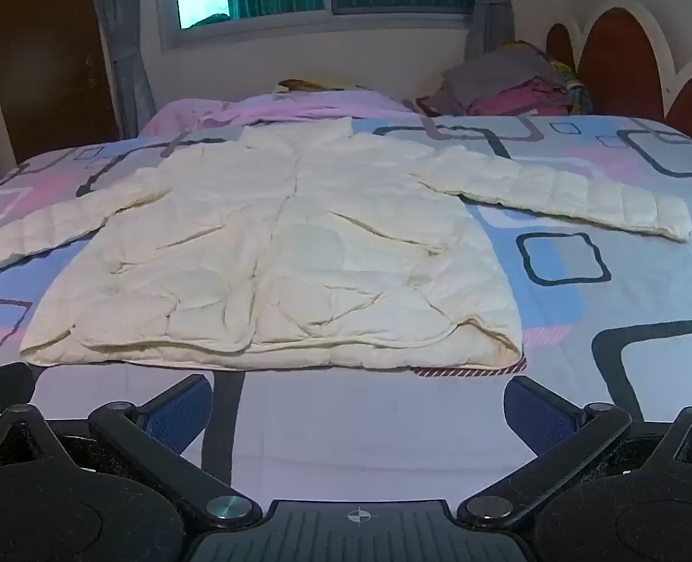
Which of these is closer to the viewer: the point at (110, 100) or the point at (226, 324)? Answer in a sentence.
Comparing the point at (110, 100) and the point at (226, 324), the smaller distance from the camera belongs to the point at (226, 324).
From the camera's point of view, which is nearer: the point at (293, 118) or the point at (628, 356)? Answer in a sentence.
Comparing the point at (293, 118) and the point at (628, 356), the smaller distance from the camera belongs to the point at (628, 356).
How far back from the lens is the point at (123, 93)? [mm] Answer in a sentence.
The camera sees the point at (123, 93) at a depth of 1959 mm.
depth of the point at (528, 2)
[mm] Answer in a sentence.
Seen from the camera, the point at (528, 2) lies at a depth of 1825 mm.
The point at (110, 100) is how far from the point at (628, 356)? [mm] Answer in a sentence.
The Euclidean distance from the point at (628, 356) to the point at (110, 100) measures 2536 mm.
